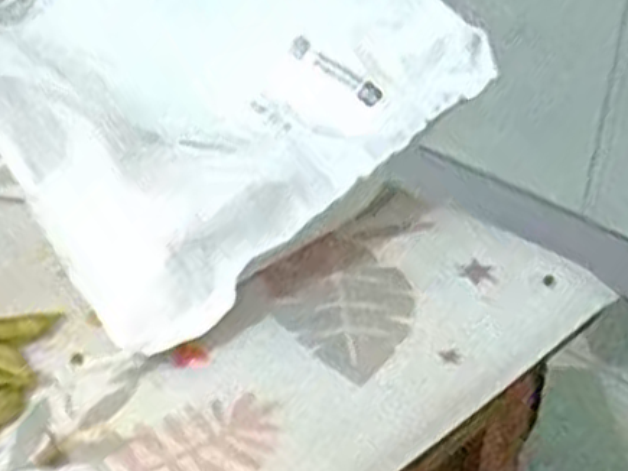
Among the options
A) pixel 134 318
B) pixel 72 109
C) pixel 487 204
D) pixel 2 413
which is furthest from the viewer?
pixel 487 204

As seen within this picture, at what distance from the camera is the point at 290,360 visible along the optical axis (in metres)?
0.487

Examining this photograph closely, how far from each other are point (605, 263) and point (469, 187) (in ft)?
0.763

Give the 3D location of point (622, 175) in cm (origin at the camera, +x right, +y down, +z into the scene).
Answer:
(37.5, -7.1, 129.7)

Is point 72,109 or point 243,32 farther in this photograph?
point 243,32

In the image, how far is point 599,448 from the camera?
1177mm

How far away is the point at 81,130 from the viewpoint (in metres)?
0.525

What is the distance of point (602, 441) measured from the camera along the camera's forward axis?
1.190 meters

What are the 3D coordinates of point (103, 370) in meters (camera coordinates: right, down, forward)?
(-0.093, 0.059, 0.461)

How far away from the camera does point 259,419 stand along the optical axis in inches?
17.62

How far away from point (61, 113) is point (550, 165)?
3.216ft

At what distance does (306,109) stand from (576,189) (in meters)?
0.849

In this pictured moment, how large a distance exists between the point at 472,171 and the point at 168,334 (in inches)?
44.36

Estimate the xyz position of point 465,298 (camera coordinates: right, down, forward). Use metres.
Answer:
(0.077, 0.032, 0.534)

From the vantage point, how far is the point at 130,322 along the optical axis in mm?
485

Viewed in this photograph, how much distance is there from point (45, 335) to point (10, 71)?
0.156m

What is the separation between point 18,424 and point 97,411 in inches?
1.32

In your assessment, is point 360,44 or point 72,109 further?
point 360,44

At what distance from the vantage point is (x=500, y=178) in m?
1.535

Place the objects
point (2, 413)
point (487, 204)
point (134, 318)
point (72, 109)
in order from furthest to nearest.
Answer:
point (487, 204) > point (72, 109) > point (134, 318) > point (2, 413)

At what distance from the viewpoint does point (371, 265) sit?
1.848 ft

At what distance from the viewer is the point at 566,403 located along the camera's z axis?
1.212 metres

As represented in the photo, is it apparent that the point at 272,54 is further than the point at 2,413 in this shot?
Yes
